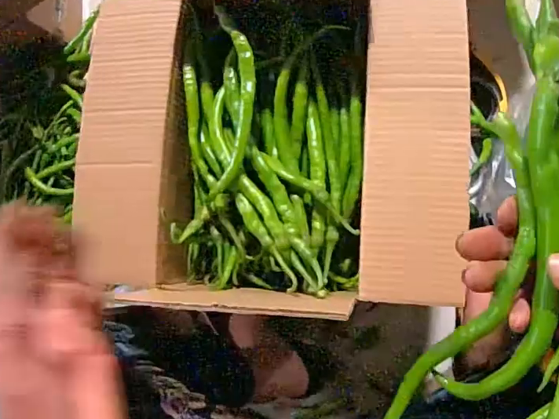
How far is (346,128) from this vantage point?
0.445 metres

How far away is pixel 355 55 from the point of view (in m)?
0.437

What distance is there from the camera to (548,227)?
20.2 cm

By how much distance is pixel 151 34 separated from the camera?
0.432 m

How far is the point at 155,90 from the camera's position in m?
0.428

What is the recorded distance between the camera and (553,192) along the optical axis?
0.651 ft

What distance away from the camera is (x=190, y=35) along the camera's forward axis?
0.442m

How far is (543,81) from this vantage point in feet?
0.621

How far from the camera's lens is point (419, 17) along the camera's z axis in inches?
14.90
